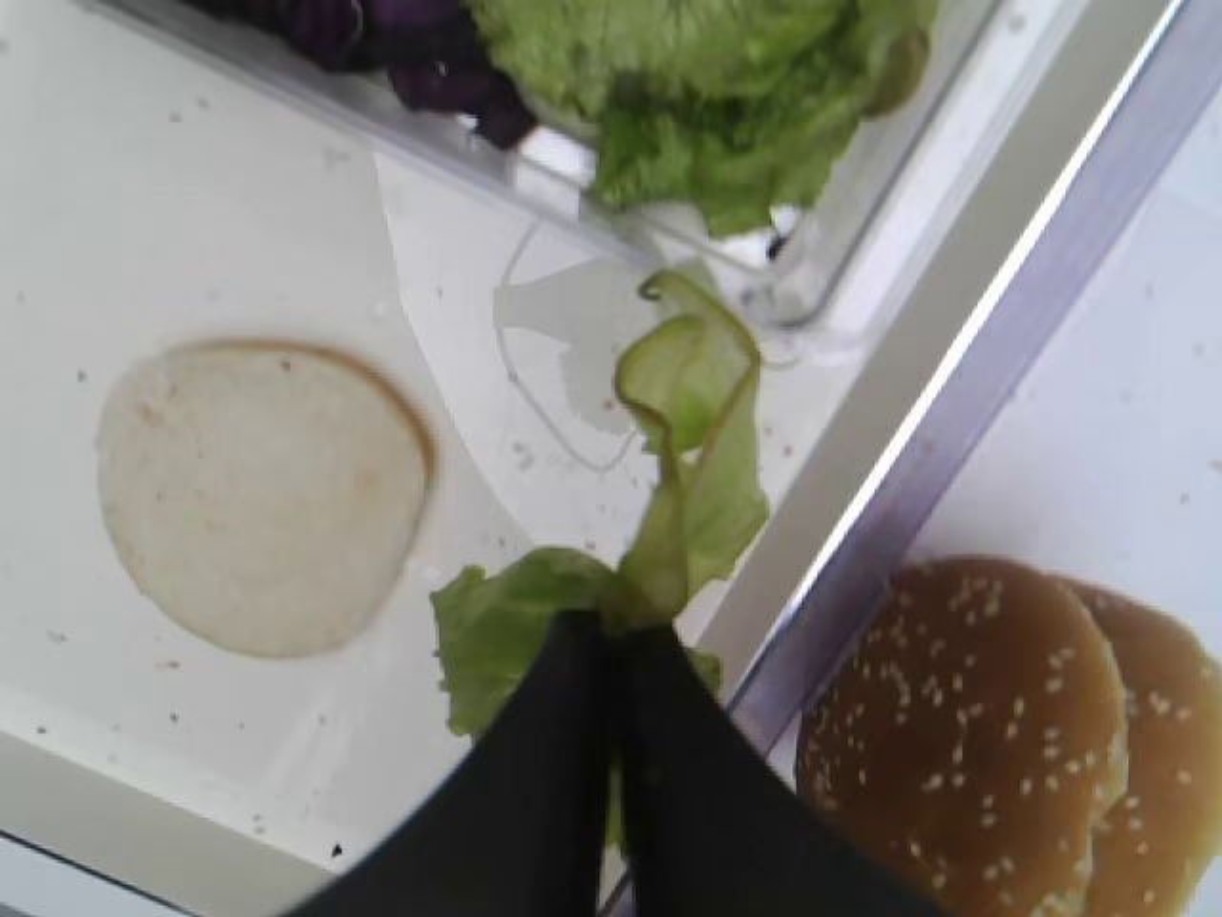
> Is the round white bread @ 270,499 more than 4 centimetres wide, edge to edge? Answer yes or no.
Yes
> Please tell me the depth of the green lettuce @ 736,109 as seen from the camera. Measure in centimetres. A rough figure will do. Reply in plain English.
About 19 centimetres.
